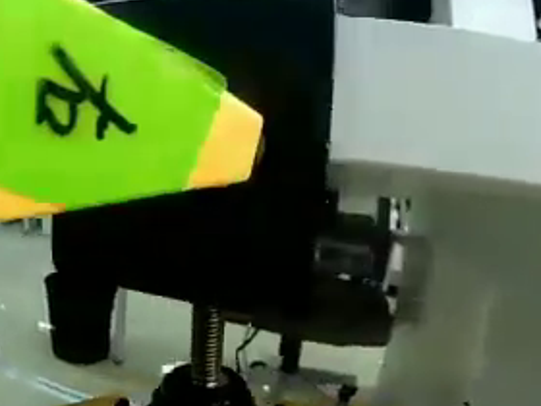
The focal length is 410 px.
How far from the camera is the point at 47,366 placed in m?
1.158

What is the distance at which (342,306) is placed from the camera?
968 millimetres

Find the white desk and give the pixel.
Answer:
[538, 145]

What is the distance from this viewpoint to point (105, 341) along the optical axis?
1328 mm

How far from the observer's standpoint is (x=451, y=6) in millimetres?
2730

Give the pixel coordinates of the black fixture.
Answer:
[199, 246]

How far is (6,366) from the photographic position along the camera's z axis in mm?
1075

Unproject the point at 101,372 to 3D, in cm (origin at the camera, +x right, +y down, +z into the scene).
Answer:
(-55.9, 58.3, 121.8)

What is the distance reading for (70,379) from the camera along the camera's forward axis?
3.662 ft

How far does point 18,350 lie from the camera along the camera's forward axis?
120.3 cm

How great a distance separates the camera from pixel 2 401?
0.890 meters
